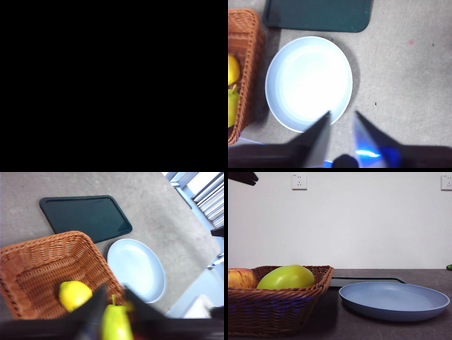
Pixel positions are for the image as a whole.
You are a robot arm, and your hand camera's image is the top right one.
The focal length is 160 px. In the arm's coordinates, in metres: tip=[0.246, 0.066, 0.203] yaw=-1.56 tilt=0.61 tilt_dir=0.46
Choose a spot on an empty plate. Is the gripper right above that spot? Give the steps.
Empty plate: at (308, 82)
Going straight down, the gripper lands at: (370, 115)
Offset right in the picture ≈ -0.135 m
Offset up in the picture ≈ 0.069 m
Picture right, in the arm's axes = (cos(yaw), sin(yaw)) = (cos(-1.56), sin(-1.56)) = (0.011, -1.000)
Picture up, in the arm's axes = (-sin(yaw), cos(yaw)) = (1.000, 0.011)
Move = offset right × picture right + offset up × picture up = -0.135 × (0.011, -1.000) + 0.069 × (1.000, 0.011) = (0.068, 0.136) m
Target = tip + move = (0.246, 0.066) + (0.068, 0.136) = (0.314, 0.202) m
Length of the move = √(0.068² + 0.136²) = 0.152 m
Lined up (within 0.02 m)? 0.152 ≥ 0.02, so no
